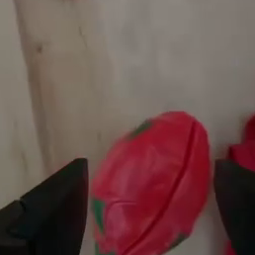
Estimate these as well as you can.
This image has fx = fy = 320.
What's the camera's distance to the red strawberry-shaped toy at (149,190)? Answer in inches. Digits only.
4.7
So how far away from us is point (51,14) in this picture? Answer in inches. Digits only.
6.9
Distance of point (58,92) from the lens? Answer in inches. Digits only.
6.8
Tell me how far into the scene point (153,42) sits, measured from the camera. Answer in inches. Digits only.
6.8
